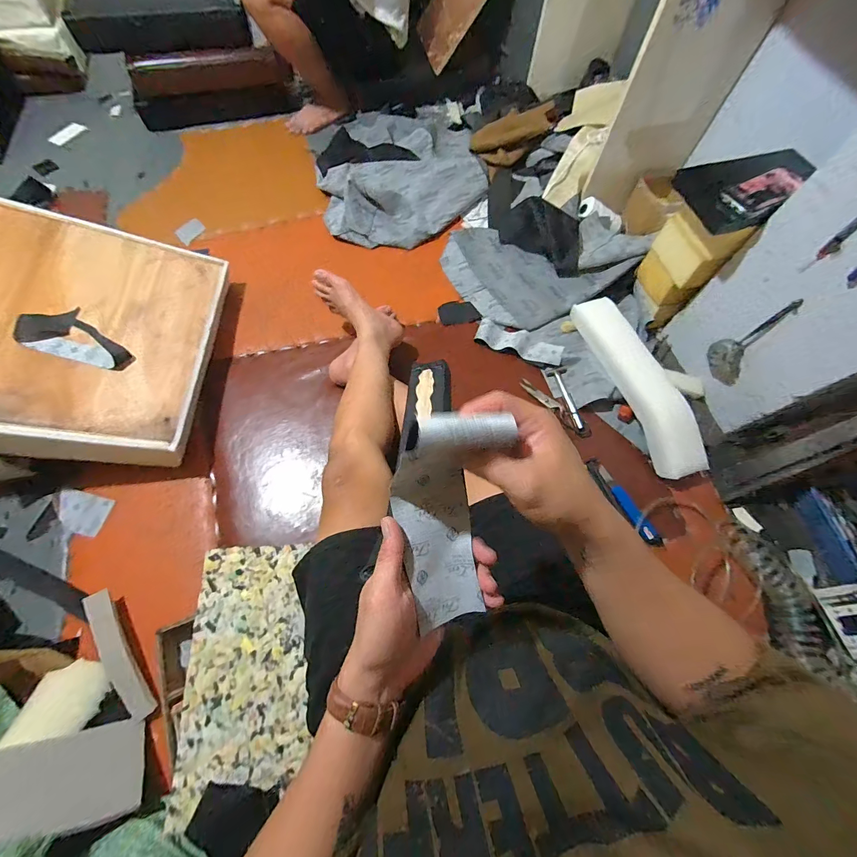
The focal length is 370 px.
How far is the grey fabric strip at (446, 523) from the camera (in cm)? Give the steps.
Endpoints: (464, 414), (423, 634)
True size ≈ 19.2 cm
Apparent size = √((464 - 423)² + (634 - 414)²) = 224 px
Distance = focal length × true size / apparent size = 370 × 19.2 / 224 = 31.7 cm
